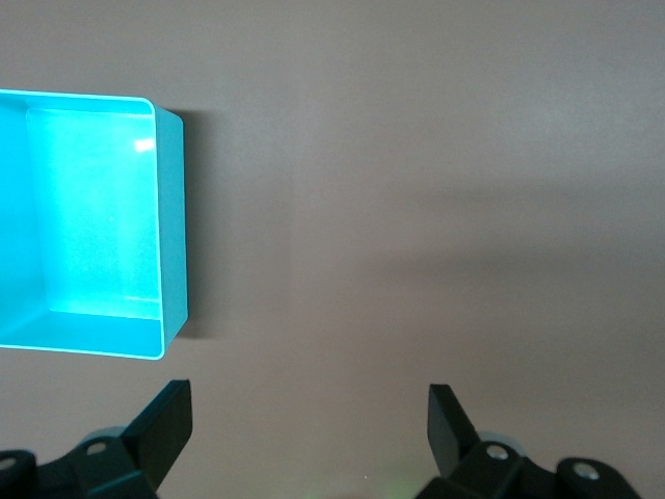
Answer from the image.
In the tool frame, the up-or-down offset from the tool line to the bin at [171, 239] is 4.9 cm up.
The forward offset of the bin at [171, 239] from the gripper's fingertips along the approach axis is 36.3 cm.
Seen from the wrist camera, the bin at [171, 239] is offset from the fingertips by 20.3 cm left.
